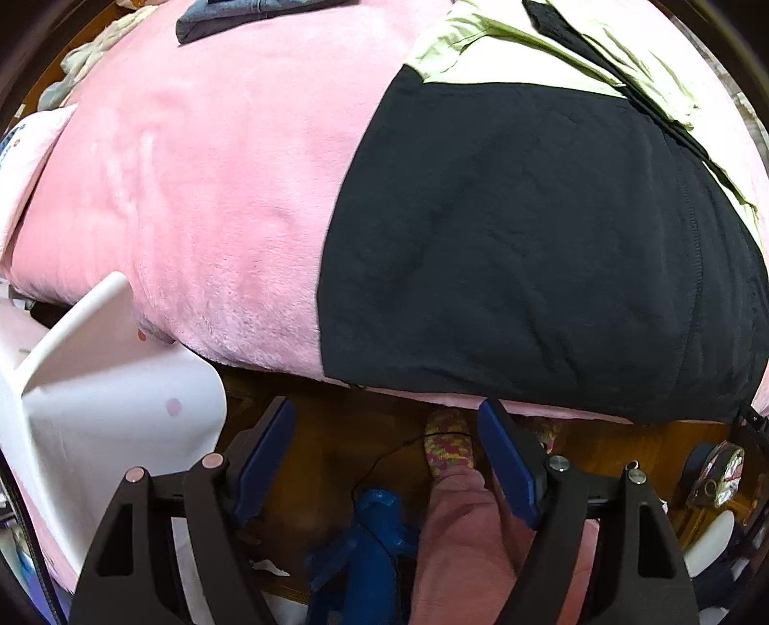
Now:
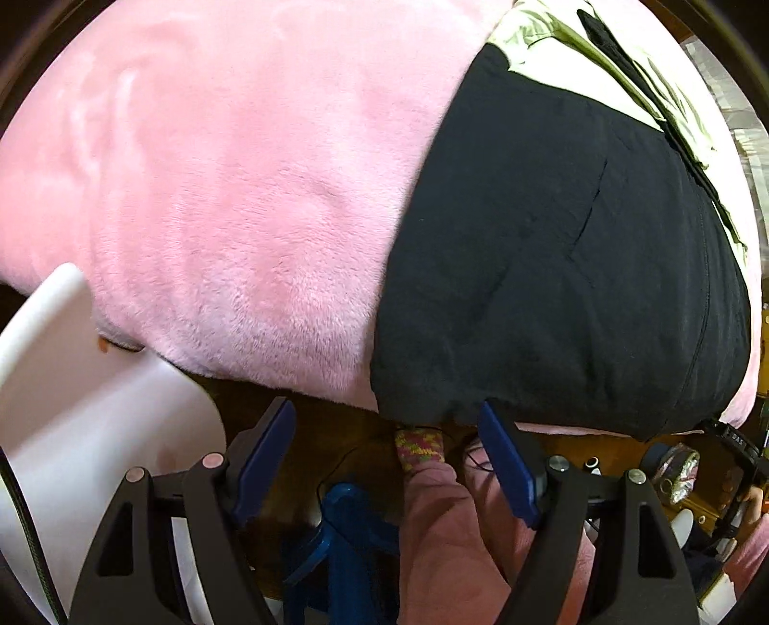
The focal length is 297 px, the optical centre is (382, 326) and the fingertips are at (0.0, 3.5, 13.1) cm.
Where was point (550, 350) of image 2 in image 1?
[483, 320]
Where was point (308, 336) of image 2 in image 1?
[278, 318]
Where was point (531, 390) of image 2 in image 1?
[473, 361]
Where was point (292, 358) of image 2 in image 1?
[273, 339]
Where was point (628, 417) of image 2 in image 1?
[608, 396]
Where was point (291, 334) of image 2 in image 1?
[267, 318]
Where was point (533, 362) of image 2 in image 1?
[467, 332]
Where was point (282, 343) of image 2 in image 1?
[263, 326]
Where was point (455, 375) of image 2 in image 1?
[388, 345]
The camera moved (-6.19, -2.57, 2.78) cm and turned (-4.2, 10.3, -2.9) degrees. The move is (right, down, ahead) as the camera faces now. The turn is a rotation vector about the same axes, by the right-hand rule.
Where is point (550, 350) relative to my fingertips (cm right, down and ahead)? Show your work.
Same point in image 1: (483, 320)
Lens distortion: too large to triangulate
Depth by eye ≈ 13.8 cm
Right of the camera ≈ 8.8 cm
Down from the camera ≈ 1.3 cm
Offset = (right, down, depth) − fingertips = (8.8, 1.3, 13.8) − (0.0, 3.5, 13.1) = (8.8, -2.2, 0.7) cm
Between the fingers? no
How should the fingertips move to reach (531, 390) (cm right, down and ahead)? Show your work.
Same point in image 1: (473, 361)
Lens distortion: too large to triangulate
Depth by eye ≈ 14.6 cm
Right of the camera ≈ 8.2 cm
Down from the camera ≈ 3.5 cm
Offset = (right, down, depth) − fingertips = (8.2, 3.5, 14.6) − (0.0, 3.5, 13.1) = (8.2, 0.0, 1.5) cm
Between the fingers? no
